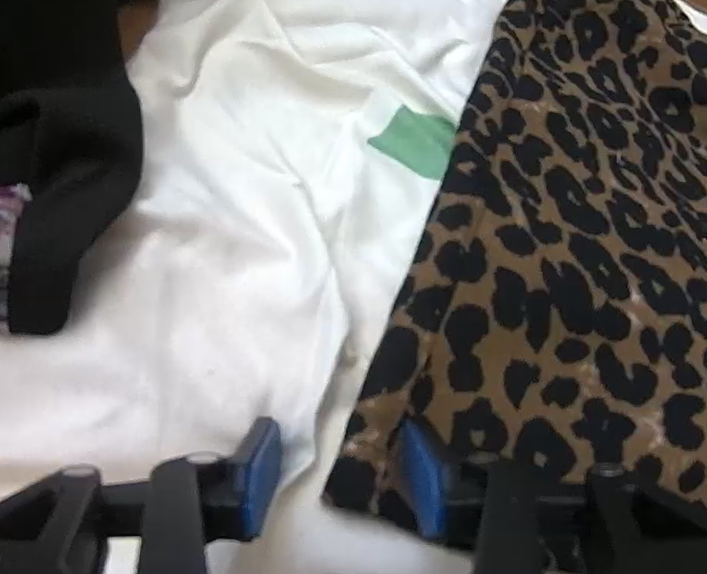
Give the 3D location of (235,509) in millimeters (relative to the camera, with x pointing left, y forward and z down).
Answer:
(21, 93, 39)

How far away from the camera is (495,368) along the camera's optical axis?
0.170 meters

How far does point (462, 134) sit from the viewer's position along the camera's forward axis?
20.3 cm

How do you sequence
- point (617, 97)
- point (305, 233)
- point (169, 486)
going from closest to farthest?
point (169, 486) < point (305, 233) < point (617, 97)

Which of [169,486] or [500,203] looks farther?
[500,203]

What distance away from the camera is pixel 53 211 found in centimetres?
13.7

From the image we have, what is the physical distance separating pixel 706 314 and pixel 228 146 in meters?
0.194

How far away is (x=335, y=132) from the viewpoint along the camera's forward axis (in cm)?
20.9

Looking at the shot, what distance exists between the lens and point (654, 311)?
19.1 cm

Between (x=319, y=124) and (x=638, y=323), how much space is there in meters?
0.140

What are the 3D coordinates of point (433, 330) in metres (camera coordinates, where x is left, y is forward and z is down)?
(-0.024, 0.167, 0.013)

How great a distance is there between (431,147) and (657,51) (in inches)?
6.15

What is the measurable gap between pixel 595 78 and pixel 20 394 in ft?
0.911

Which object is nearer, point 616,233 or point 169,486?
point 169,486

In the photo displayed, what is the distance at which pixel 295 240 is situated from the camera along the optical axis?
0.589 feet

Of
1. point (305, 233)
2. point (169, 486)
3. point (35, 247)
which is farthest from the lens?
point (305, 233)

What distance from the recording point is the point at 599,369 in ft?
0.582

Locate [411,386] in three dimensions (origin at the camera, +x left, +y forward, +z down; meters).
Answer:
(-0.016, 0.158, 0.028)

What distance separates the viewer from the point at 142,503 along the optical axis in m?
0.086

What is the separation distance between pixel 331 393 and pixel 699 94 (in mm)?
252

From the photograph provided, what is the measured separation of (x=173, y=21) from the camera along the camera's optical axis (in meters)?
0.218

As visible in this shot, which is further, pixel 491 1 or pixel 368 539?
pixel 491 1

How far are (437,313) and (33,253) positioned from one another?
0.379ft
